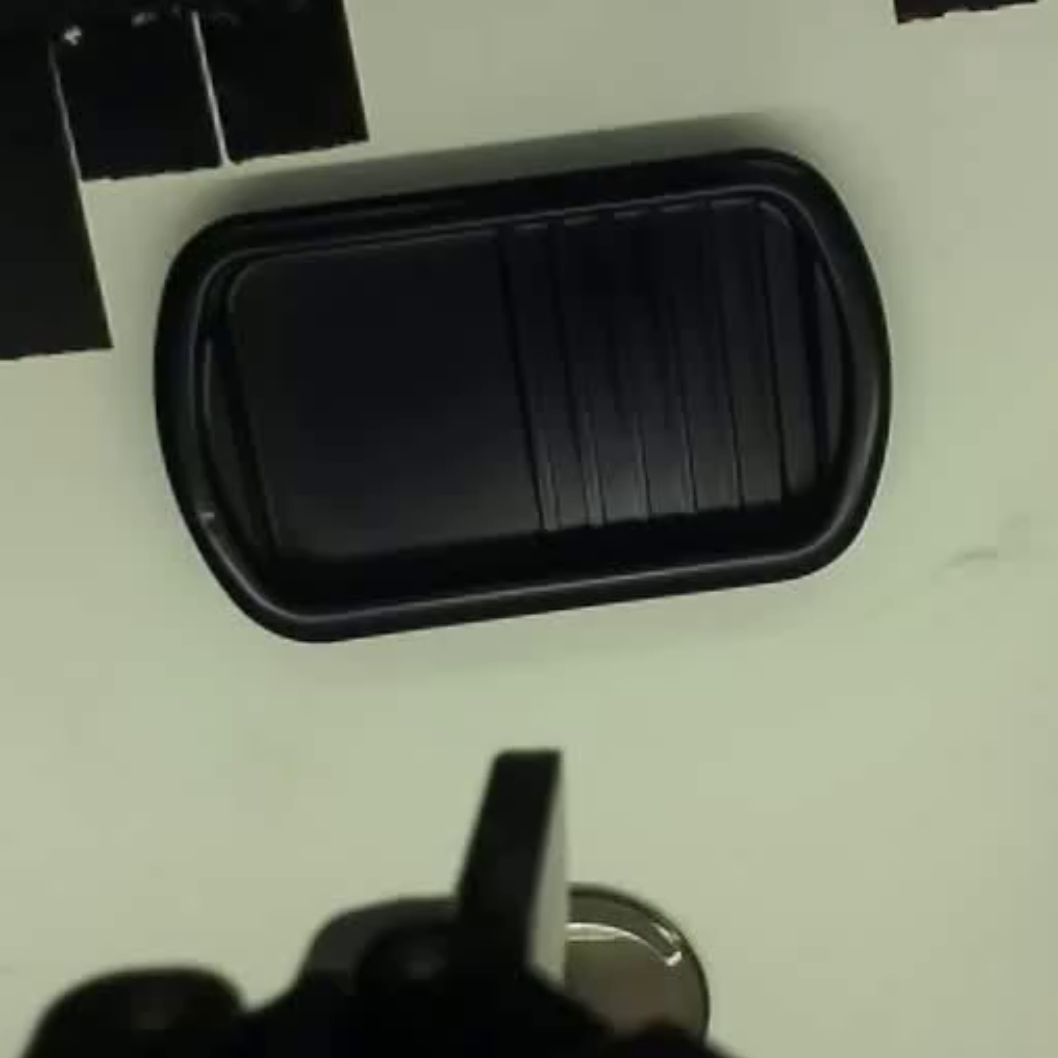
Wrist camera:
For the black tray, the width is 15.1 centimeters.
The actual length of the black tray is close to 25.6 centimeters.
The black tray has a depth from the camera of 55.2 centimeters.
